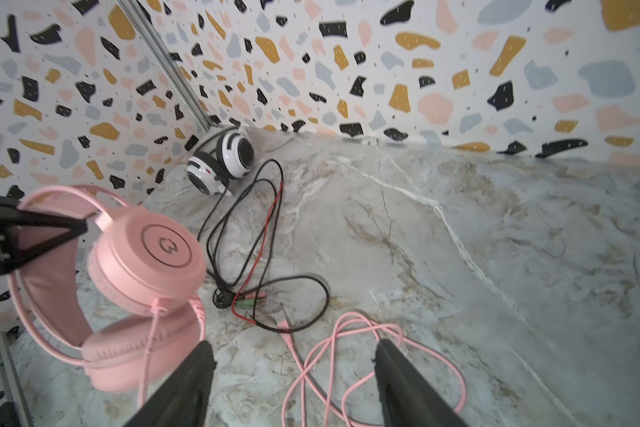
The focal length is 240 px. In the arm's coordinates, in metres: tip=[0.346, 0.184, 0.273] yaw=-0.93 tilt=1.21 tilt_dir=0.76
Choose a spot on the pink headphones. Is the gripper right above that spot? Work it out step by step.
Pink headphones: pixel (147, 267)
Where the gripper would land: (361, 410)
Offset right in the image ≈ -0.146 m
Offset up in the image ≈ 0.085 m
Image right, in the arm's axes = (cos(yaw), sin(yaw)) = (cos(-0.93), sin(-0.93)) = (0.598, -0.802)
Image up, in the arm's axes = (-sin(yaw), cos(yaw)) = (0.802, 0.598)
Move = offset right · image right + offset up · image up = -0.146 · (0.598, -0.802) + 0.085 · (0.802, 0.598) = (-0.019, 0.168) m
Target = tip + move = (0.346, 0.184) + (-0.019, 0.168) = (0.327, 0.352) m
Distance to move = √((-0.019)² + 0.168²) = 0.169 m
Lined up (within 0.02 m)? 0.169 ≥ 0.02, so no
